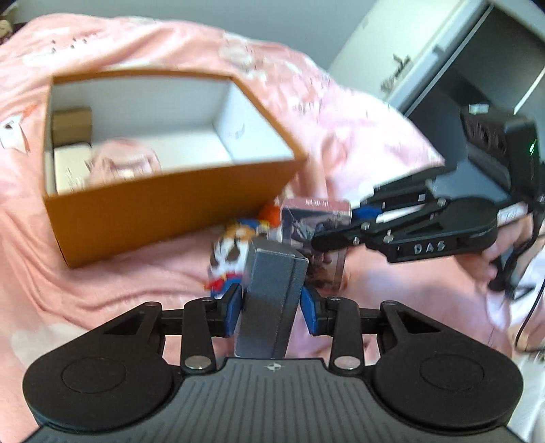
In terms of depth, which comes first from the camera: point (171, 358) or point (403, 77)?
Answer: Point (171, 358).
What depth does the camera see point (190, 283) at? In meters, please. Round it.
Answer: 0.26 meters.
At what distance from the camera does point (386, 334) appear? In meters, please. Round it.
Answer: 0.08 meters.
